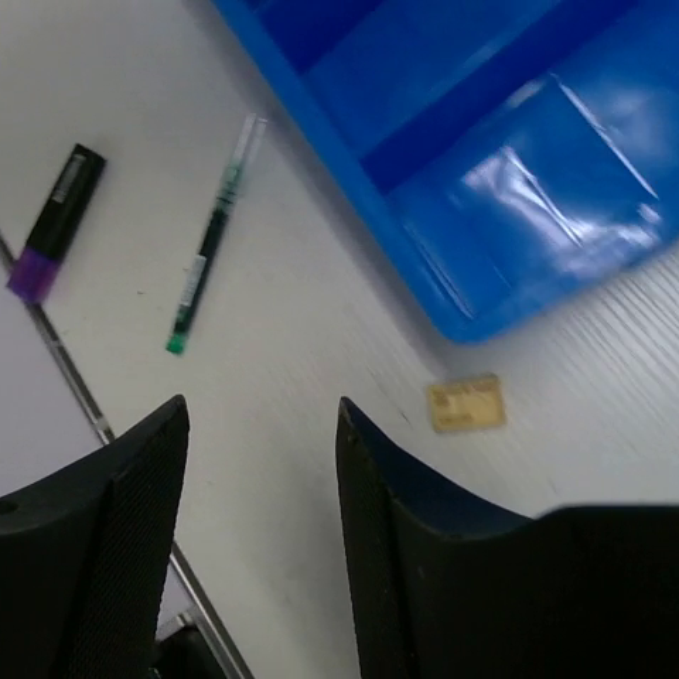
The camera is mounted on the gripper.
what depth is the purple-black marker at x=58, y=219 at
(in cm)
The purple-black marker at x=58, y=219 sits about 34.8 cm away.
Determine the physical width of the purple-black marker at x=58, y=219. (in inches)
About 1.0 in across.
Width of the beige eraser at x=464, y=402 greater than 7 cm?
No.
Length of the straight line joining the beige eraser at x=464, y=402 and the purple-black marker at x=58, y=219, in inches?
10.5 in or so.
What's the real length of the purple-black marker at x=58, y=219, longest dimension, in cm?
10.4 cm.
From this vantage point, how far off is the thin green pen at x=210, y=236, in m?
0.314 m, roughly.
